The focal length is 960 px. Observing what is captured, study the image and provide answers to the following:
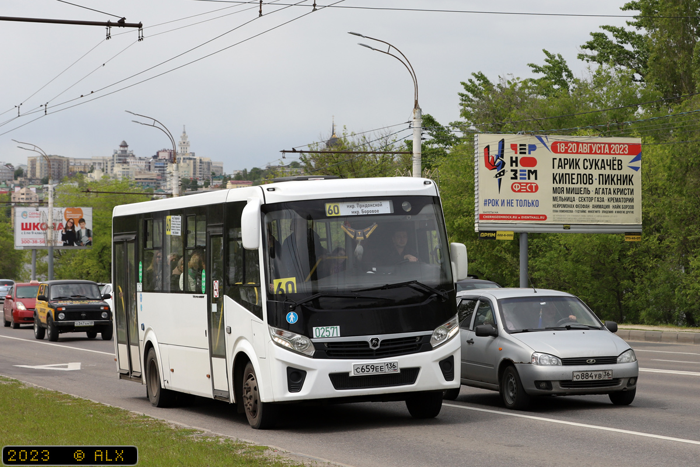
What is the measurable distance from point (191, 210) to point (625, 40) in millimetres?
60302

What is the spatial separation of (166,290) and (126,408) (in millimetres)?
1733

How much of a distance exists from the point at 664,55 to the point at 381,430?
5473 cm

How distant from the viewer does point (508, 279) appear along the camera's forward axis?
4541 cm

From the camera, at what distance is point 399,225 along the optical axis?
35.1 ft

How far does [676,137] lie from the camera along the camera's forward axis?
37031 millimetres

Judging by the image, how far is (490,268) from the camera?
45.6 meters

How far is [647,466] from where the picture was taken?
8.05 m

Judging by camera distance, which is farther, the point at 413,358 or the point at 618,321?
the point at 618,321

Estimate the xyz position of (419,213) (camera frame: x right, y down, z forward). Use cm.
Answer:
(79, -22, 1087)

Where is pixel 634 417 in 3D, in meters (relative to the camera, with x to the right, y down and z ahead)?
(3.32, 2.14, 11.18)

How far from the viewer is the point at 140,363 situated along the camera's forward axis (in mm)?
14195

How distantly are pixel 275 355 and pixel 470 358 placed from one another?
13.2 ft

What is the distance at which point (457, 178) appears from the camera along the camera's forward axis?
4828cm

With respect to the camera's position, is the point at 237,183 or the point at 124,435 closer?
the point at 124,435

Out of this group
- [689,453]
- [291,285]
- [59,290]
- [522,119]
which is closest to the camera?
[689,453]

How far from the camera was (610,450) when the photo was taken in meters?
8.82

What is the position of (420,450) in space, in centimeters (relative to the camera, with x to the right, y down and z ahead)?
(66, 204, 905)

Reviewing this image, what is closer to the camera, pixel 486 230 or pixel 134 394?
pixel 134 394

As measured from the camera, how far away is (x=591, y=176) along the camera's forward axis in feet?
117

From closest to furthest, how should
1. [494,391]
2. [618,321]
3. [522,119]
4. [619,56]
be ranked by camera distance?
[494,391] < [618,321] < [522,119] < [619,56]

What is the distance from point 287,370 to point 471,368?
12.9ft

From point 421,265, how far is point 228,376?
8.54 feet
